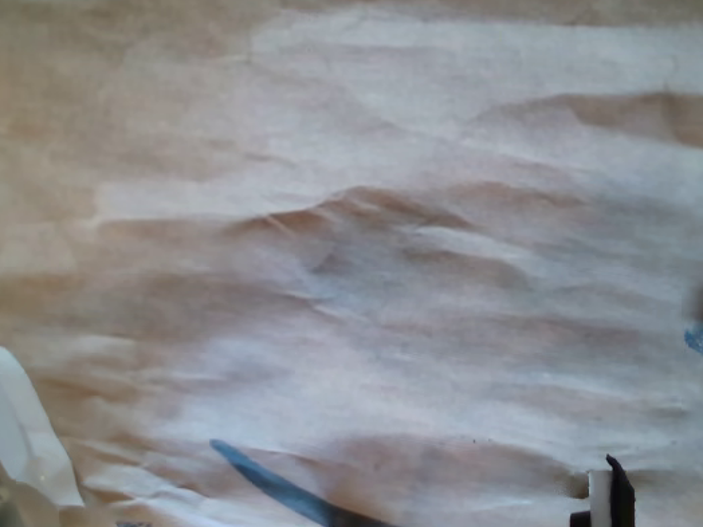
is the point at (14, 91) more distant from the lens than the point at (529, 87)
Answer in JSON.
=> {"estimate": true}
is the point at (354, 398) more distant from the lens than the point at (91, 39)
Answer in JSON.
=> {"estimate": true}
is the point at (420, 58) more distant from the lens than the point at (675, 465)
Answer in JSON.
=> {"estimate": false}
